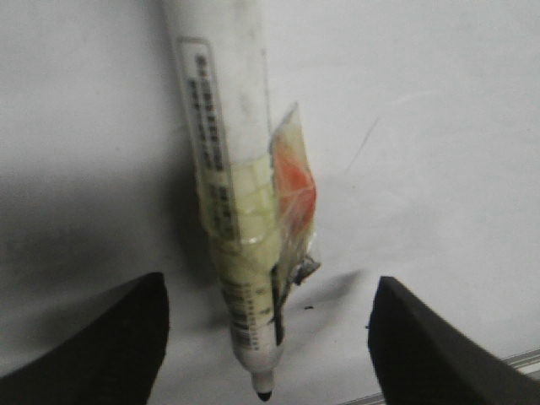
Which ways, and how much each, should the gripper shift so its fingertips land on the white marker at pixel (216, 34)? Reply in plain English. -> The move that takes the tool tip to the white marker at pixel (216, 34), in its own frame, is 0.8 cm to the left, 7.1 cm up and 3.2 cm back.
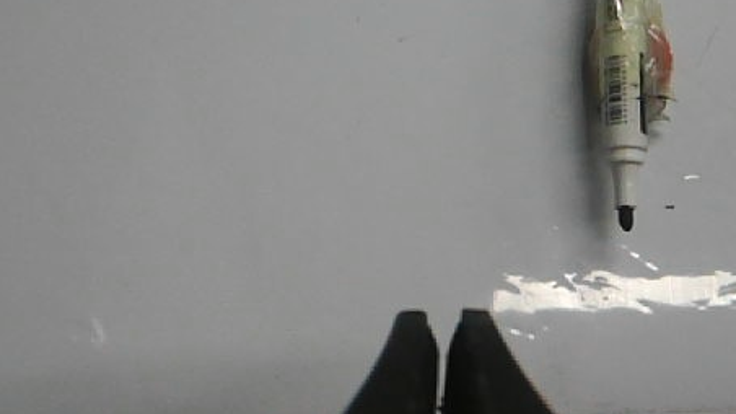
Which ways, and how much each, should the gripper shift so its fingertips land on the white marker at pixel (621, 33)? Reply in plain English. -> The move that takes the tool tip to the white marker at pixel (621, 33), in its own frame, is 6.2 cm to the right, 1.1 cm up and 16.5 cm forward.
